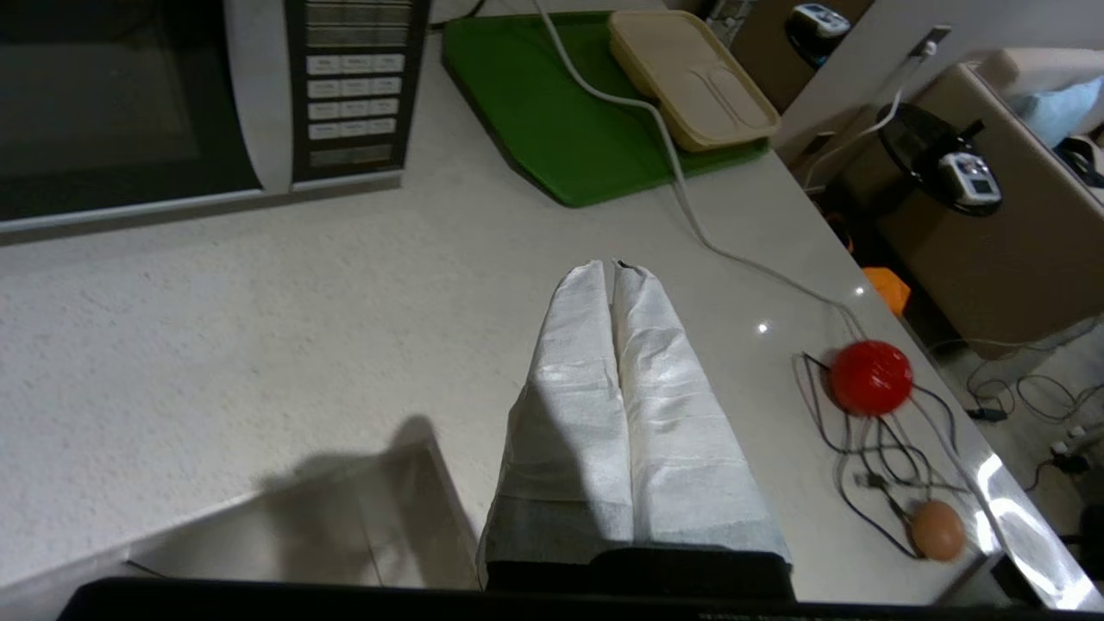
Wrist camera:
[request] Which is the more compact object in reality, the red ball at (871, 376) or the brown egg-like ball at (938, 530)?
[reply] The brown egg-like ball.
[request] To get the green tray at (561, 111) over to the red ball at (871, 376), would it have to go right or left in the image?
[reply] Right.
[request] quick one: does the cream tray at (689, 78) move right or left to get to the brown egg-like ball at (938, 530)?
[reply] Right.
[request] Image-space vertical direction of the brown egg-like ball at (938, 530) relative to the green tray at (561, 111): up or down?
[reply] Down.
[request] Up or down in the image: which way must the cream tray at (689, 78) move to reach the brown egg-like ball at (938, 530)?
[reply] Down.
